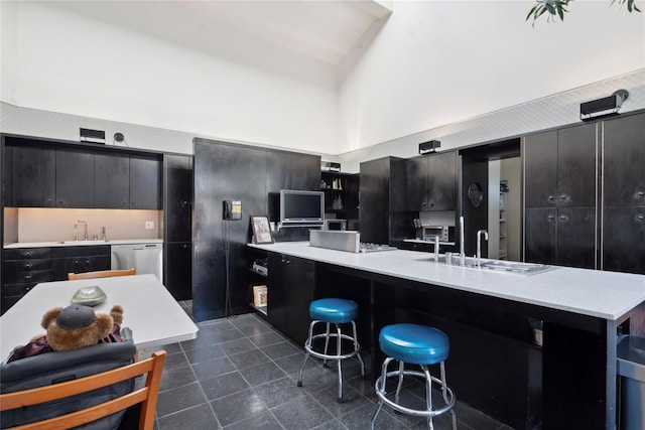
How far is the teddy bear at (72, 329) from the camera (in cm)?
90.9
